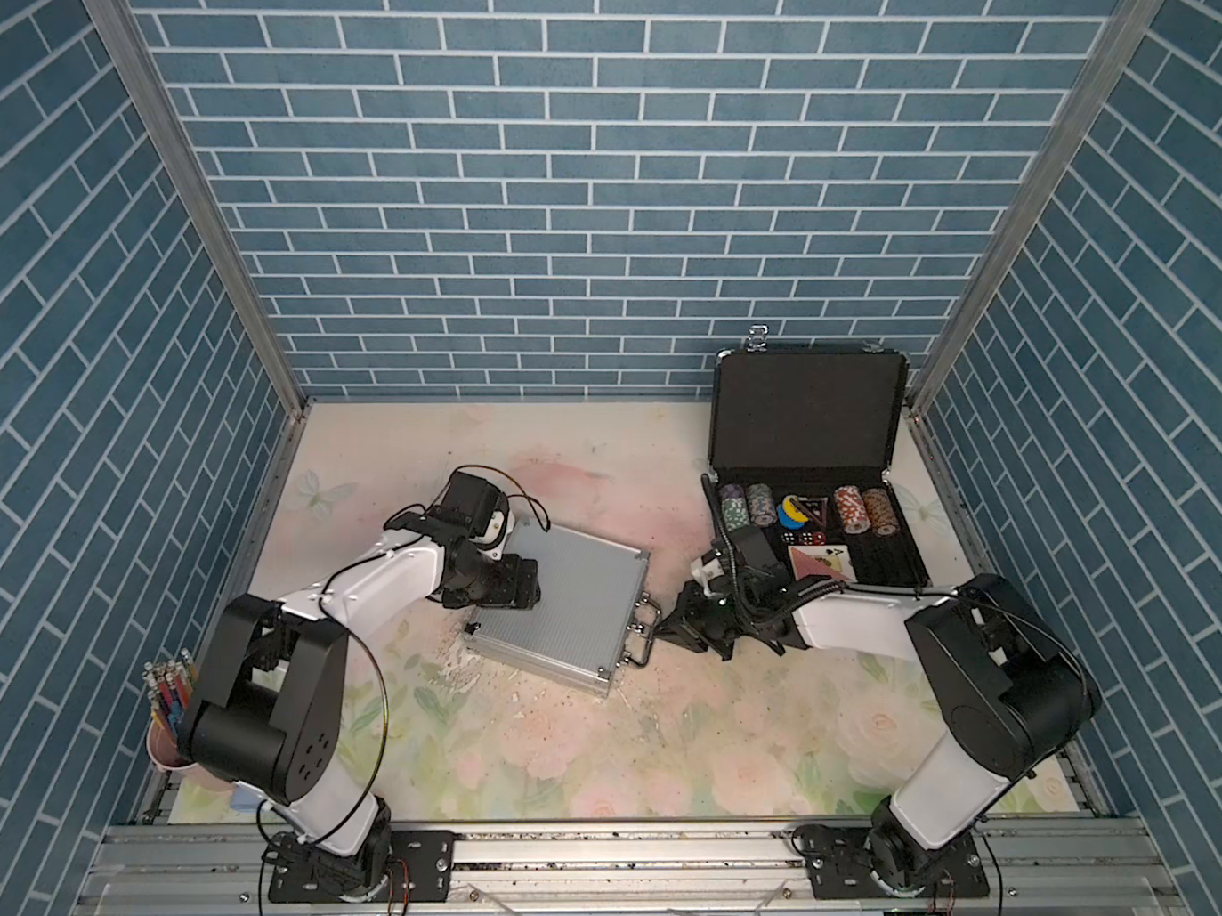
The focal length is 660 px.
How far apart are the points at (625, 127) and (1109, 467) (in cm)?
76.2
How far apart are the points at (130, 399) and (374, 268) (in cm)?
40.1
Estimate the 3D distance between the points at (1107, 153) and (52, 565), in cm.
133.7
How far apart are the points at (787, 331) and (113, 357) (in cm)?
99.8
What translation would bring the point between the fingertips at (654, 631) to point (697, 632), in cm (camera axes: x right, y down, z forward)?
4.5, -2.2, -8.9
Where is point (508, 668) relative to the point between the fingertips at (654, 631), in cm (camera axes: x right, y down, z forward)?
-20.4, 4.6, -2.0
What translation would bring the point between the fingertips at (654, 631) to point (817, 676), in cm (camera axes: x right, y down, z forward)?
22.3, 5.8, -2.0
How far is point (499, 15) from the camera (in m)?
0.779
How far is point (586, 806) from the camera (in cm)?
79.7
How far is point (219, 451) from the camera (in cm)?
102.1
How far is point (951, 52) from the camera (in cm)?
81.8
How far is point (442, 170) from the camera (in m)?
0.929
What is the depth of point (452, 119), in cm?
87.6
